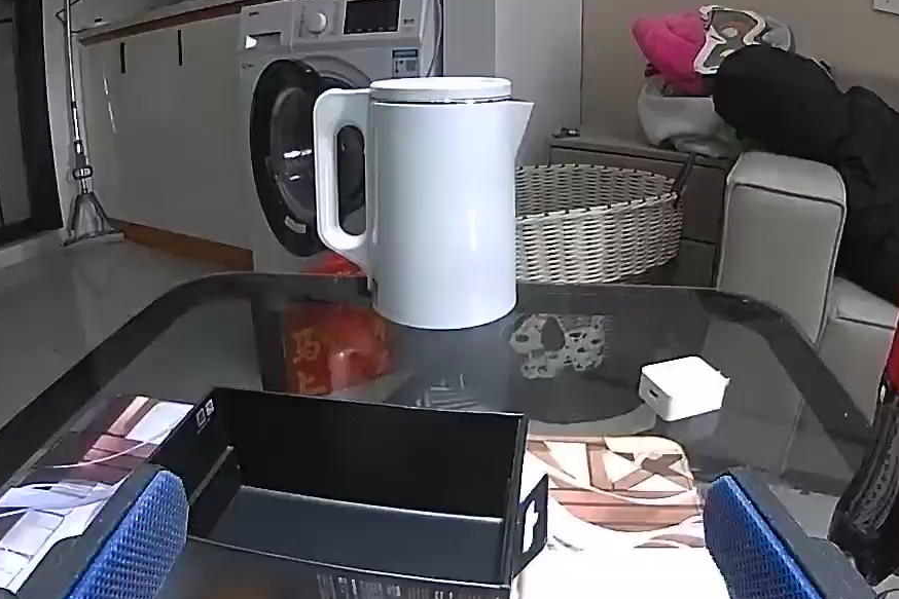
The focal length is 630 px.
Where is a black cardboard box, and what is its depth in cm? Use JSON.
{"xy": [378, 533], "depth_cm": 32.7}
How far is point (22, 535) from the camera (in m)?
0.300
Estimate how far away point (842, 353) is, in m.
0.831
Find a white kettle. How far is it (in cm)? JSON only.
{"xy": [441, 139], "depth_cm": 52.5}
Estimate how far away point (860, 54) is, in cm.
123.7
